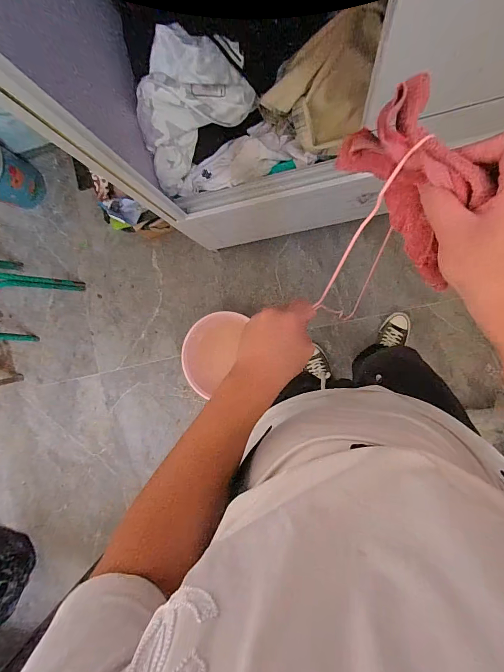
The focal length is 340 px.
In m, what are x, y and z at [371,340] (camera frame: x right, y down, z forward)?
(0.469, 0.019, 1.333)

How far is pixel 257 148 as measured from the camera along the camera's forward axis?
916 mm

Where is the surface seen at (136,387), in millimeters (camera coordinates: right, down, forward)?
(-523, 235, 1533)

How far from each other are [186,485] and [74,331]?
138.1 cm

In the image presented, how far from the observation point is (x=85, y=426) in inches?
62.39

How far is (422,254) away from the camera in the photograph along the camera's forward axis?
32.0 centimetres

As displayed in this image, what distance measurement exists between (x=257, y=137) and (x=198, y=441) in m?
0.822

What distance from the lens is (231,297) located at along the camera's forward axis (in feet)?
4.818

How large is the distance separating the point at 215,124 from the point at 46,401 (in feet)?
4.553

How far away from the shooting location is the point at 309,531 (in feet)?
0.787

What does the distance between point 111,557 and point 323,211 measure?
1.276 meters

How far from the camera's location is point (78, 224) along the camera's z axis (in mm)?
1536

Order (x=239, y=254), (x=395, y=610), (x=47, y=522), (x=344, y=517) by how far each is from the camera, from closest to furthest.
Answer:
(x=395, y=610) < (x=344, y=517) < (x=239, y=254) < (x=47, y=522)

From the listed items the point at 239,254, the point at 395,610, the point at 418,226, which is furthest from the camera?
the point at 239,254

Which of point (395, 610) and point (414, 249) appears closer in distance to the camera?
point (395, 610)

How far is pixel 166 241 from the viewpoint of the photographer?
4.669ft

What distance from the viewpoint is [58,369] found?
1543 millimetres

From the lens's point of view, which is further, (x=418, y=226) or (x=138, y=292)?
(x=138, y=292)

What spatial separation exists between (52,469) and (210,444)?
5.146ft

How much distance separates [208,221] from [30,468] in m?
1.407

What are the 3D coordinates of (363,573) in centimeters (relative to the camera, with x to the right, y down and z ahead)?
(6.8, 14.6, 20.8)

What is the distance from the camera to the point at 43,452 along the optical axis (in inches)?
62.55

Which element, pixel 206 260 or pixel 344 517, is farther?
pixel 206 260
